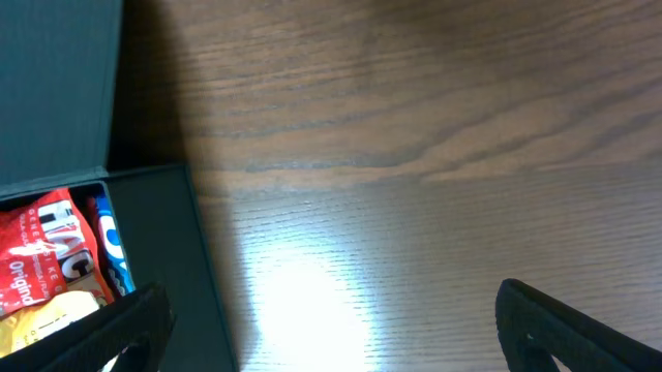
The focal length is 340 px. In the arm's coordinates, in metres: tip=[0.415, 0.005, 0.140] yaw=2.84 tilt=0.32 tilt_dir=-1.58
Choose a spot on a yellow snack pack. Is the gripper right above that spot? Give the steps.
Yellow snack pack: pixel (42, 319)
Going straight down, the gripper lands at: (348, 207)
Error right in the image ~ -0.182 m
Error up in the image ~ -0.062 m
Image right, in the arm's axes = (cos(yaw), sin(yaw)) = (cos(2.84), sin(2.84)) = (-0.955, 0.297)
Image up, in the arm's axes = (-sin(yaw), cos(yaw)) = (-0.297, -0.955)
Move = error right * image right + error up * image up = -0.182 * (-0.955, 0.297) + (-0.062) * (-0.297, -0.955) = (0.192, 0.005) m
Goal = tip + move = (0.415, 0.005) + (0.192, 0.005) = (0.607, 0.010) m
Length of the move = sqrt(0.192**2 + 0.005**2) = 0.192 m
Lined up (within 0.02 m)? 0.192 >= 0.02, so no
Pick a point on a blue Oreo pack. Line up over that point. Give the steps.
Blue Oreo pack: pixel (104, 228)
Going straight down, the gripper lands at: (348, 207)
Error right in the image ~ -0.154 m
Error up in the image ~ -0.009 m
Image right, in the arm's axes = (cos(yaw), sin(yaw)) = (cos(2.84), sin(2.84)) = (-0.955, 0.297)
Image up, in the arm's axes = (-sin(yaw), cos(yaw)) = (-0.297, -0.955)
Move = error right * image right + error up * image up = -0.154 * (-0.955, 0.297) + (-0.009) * (-0.297, -0.955) = (0.150, -0.037) m
Goal = tip + move = (0.415, 0.005) + (0.150, -0.037) = (0.565, -0.032) m
Length of the move = sqrt(0.150**2 + (-0.037)**2) = 0.154 m
Already lined up (within 0.02 m)? 0.154 >= 0.02, so no
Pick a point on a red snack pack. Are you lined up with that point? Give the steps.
Red snack pack: pixel (49, 257)
Going straight down, the gripper lands at: (348, 207)
Error right in the image ~ -0.189 m
Error up in the image ~ -0.027 m
Image right, in the arm's axes = (cos(yaw), sin(yaw)) = (cos(2.84), sin(2.84)) = (-0.955, 0.297)
Image up, in the arm's axes = (-sin(yaw), cos(yaw)) = (-0.297, -0.955)
Move = error right * image right + error up * image up = -0.189 * (-0.955, 0.297) + (-0.027) * (-0.297, -0.955) = (0.189, -0.030) m
Goal = tip + move = (0.415, 0.005) + (0.189, -0.030) = (0.604, -0.025) m
Length of the move = sqrt(0.189**2 + (-0.030)**2) = 0.191 m
Lined up (within 0.02 m)? 0.191 >= 0.02, so no
